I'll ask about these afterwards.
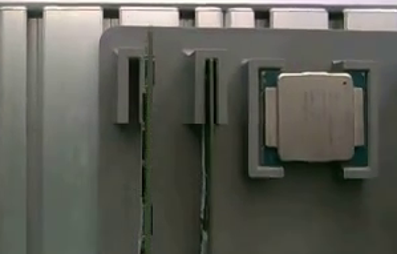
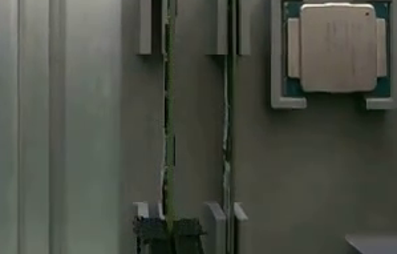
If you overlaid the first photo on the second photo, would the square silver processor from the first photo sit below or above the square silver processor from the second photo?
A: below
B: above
A
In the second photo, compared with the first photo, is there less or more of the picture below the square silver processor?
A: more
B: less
A
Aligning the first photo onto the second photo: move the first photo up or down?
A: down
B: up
B
